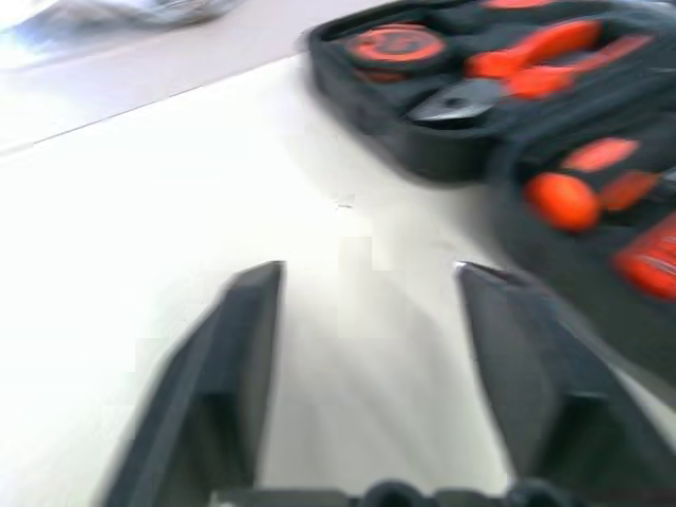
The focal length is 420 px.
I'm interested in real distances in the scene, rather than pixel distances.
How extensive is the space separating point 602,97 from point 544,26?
0.090m

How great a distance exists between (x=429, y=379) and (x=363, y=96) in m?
0.137

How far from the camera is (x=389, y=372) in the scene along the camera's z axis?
12.9cm

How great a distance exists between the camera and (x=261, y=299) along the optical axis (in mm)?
78

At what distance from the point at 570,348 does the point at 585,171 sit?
11.3 centimetres

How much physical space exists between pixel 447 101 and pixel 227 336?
171mm

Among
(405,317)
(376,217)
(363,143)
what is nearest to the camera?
(405,317)

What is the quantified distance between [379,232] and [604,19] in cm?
20.3

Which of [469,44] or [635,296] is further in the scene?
[469,44]

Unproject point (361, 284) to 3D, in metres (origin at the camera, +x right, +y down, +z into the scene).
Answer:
(0.009, 0.011, 0.152)

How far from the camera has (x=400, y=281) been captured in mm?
153

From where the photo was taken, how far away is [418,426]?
118 mm

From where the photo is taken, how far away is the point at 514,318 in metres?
0.074

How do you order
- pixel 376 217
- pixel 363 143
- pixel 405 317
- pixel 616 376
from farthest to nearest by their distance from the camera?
pixel 363 143, pixel 376 217, pixel 405 317, pixel 616 376

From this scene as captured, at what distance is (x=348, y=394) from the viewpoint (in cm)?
12.5

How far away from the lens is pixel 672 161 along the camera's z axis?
0.168 m

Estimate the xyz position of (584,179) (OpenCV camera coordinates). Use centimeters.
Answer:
(9.2, -2.8, 15.3)

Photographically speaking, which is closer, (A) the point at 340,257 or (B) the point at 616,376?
(B) the point at 616,376

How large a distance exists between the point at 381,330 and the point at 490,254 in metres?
0.057

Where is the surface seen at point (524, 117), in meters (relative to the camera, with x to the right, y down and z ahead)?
(0.079, -0.058, 0.175)

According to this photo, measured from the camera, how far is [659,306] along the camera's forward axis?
0.373 feet

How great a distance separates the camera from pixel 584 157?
0.161 meters

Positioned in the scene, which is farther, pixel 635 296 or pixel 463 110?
pixel 463 110
